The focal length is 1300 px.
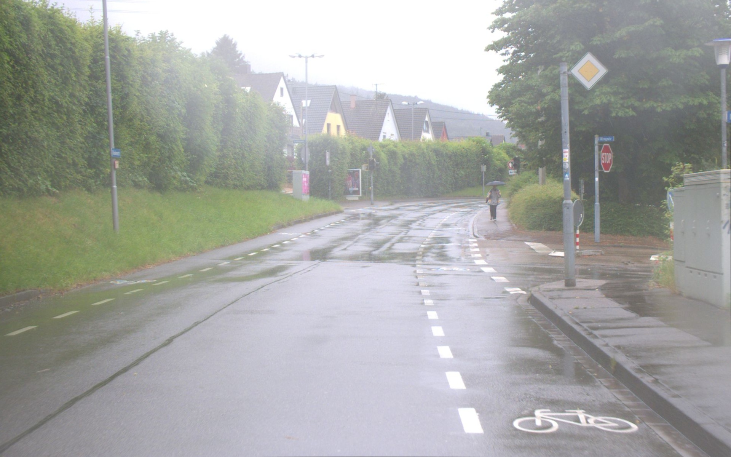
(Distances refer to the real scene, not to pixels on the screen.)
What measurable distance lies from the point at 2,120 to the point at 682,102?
73.0ft

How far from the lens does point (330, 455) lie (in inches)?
299

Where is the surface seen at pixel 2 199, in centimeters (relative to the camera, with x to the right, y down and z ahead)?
(-738, -50, 2669)

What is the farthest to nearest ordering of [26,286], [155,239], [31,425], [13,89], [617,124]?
[617,124]
[155,239]
[13,89]
[26,286]
[31,425]

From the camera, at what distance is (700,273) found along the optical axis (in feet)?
55.4

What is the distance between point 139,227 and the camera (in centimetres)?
3124

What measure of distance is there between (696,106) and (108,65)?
18.9 m

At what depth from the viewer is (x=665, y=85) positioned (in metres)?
41.5

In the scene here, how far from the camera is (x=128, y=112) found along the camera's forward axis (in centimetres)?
3624

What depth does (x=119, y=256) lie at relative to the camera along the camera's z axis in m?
26.4

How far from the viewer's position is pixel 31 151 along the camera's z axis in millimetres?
28679

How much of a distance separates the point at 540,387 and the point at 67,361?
4492 millimetres

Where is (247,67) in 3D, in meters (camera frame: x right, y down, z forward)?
(-4.82, -6.44, 54.20)

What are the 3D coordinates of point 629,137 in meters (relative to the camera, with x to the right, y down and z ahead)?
(8.87, -2.86, 43.36)

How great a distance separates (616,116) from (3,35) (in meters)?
26.2

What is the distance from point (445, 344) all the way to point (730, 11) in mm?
35094

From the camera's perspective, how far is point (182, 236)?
32.8 m

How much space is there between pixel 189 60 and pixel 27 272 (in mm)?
25237

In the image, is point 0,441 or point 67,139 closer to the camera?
point 0,441

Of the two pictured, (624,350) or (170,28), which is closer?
(624,350)

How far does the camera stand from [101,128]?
34.4 m

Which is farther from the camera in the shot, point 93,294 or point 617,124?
point 617,124

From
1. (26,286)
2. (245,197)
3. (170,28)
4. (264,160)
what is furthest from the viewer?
(264,160)
